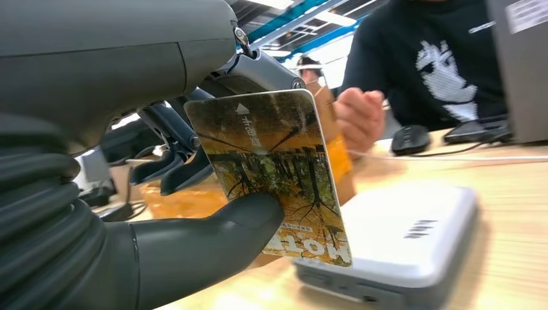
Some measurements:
Input: How far off is the spot at pixel (84, 183) from whoever took this picture in meters? Reply in plain English.
Output: Roughly 1.52 meters from the viewpoint.
